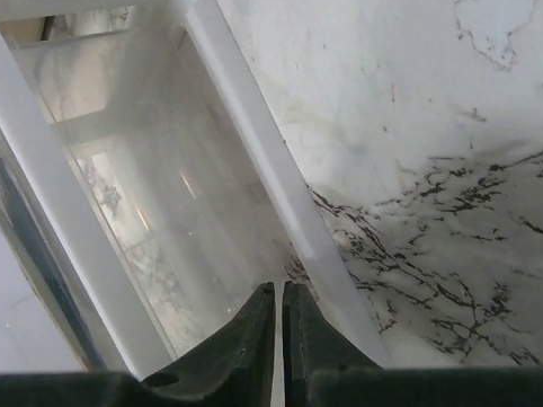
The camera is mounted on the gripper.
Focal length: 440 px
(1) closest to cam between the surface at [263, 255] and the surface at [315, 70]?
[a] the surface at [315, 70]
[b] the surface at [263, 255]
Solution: a
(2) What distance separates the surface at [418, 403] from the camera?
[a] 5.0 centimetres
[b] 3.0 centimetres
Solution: b
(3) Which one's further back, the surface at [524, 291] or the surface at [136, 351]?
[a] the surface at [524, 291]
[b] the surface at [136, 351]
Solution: b
